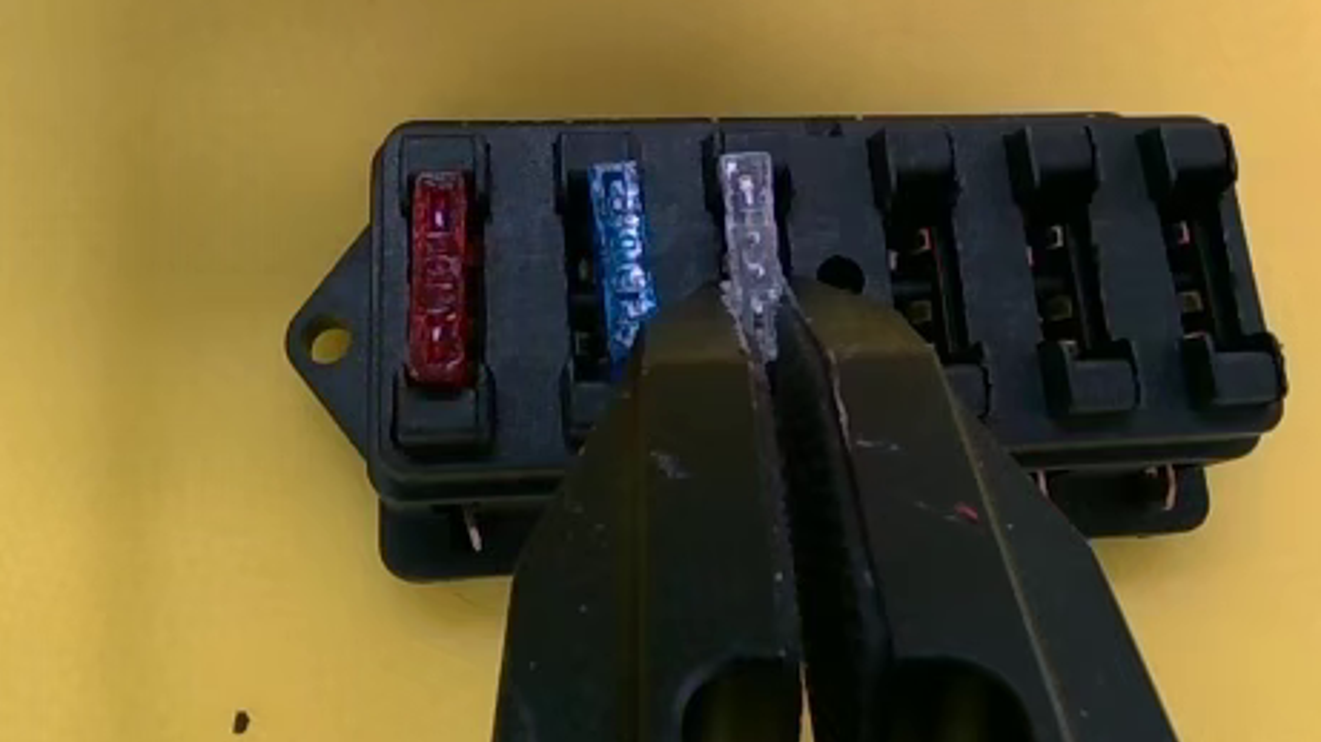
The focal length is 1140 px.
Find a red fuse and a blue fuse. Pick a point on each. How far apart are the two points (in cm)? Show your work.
Red fuse: at (442, 199), depth ≈ 11.0 cm
Blue fuse: at (620, 239), depth ≈ 10.8 cm
Difference in the image plane ≈ 1.8 cm
Depth difference = 11.0 − 10.8 = 0.2 cm
Total distance = √(difference in the image plane² + depth difference²) = √(1.8² + 0.2²) = 1.8 cm
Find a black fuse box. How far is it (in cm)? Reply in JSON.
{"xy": [1061, 253], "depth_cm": 11.9}
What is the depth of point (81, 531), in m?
0.118
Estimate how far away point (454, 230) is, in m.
0.109
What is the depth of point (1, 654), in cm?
11.4
